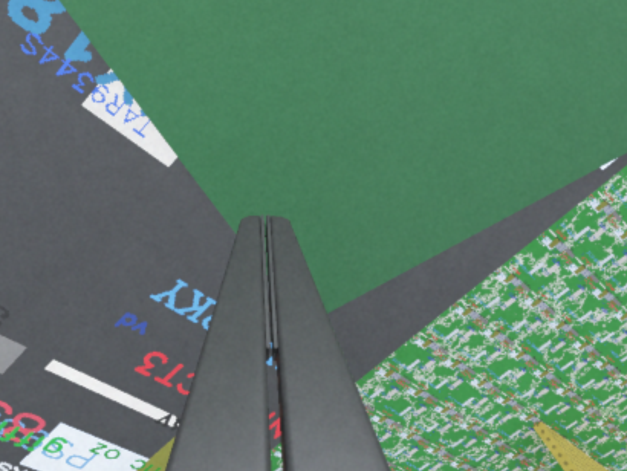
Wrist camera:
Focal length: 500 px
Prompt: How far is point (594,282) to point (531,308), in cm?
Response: 20.9 centimeters

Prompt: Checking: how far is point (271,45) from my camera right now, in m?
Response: 0.171 meters

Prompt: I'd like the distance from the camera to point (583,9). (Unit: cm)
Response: 19.6 centimeters

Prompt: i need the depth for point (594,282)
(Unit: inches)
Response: 69.9 inches

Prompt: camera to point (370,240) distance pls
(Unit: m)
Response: 0.233 meters

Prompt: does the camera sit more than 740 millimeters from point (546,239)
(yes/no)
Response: Yes

